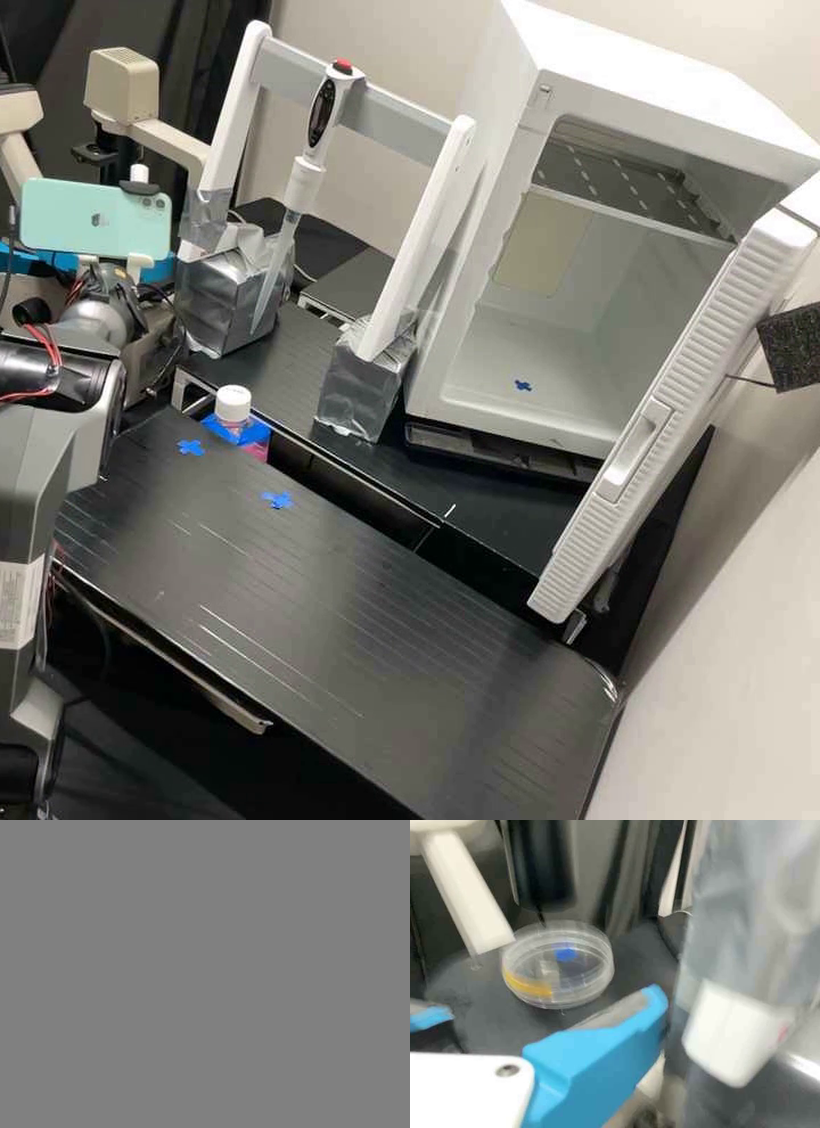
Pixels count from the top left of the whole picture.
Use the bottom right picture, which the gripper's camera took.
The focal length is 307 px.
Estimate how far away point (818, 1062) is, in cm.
9.9
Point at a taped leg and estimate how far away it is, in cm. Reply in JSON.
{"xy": [760, 908], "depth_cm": 7.9}
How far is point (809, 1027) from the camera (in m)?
0.113
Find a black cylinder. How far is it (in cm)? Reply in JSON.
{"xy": [539, 855], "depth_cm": 19.3}
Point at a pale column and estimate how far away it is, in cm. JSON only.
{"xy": [467, 894], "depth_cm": 33.0}
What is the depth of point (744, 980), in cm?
8.5
